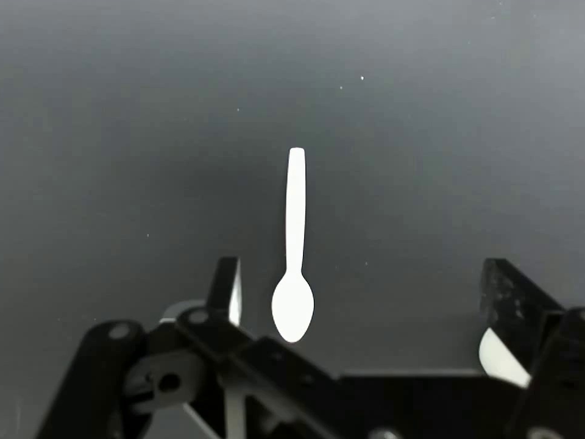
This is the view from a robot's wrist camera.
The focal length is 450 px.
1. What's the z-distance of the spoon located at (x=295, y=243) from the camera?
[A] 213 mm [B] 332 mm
[B] 332 mm
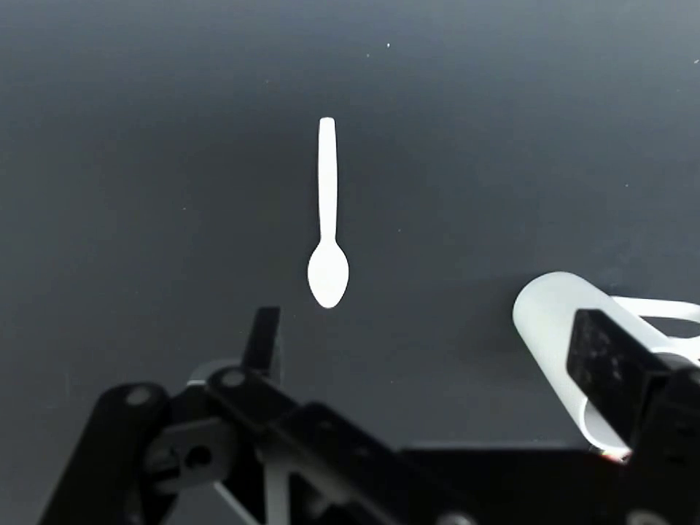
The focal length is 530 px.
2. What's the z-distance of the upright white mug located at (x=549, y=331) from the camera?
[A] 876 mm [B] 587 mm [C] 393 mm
[C] 393 mm
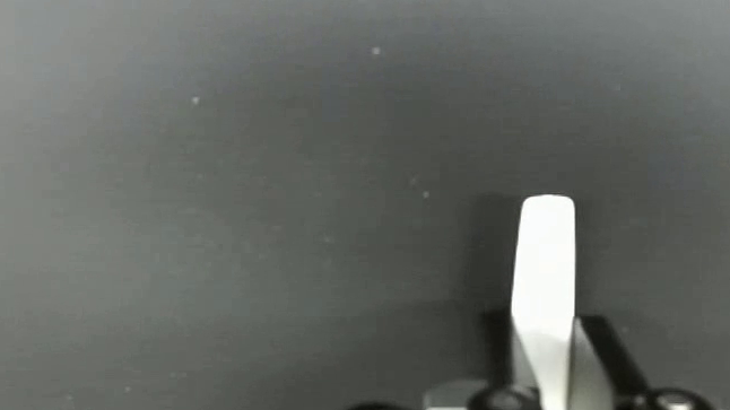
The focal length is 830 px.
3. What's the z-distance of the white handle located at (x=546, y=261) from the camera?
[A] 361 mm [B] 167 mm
[B] 167 mm
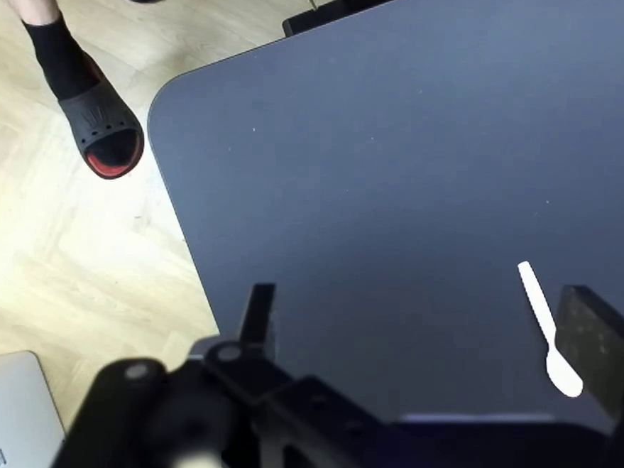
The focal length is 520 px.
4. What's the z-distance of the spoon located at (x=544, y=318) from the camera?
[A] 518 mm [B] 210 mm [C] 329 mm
[A] 518 mm
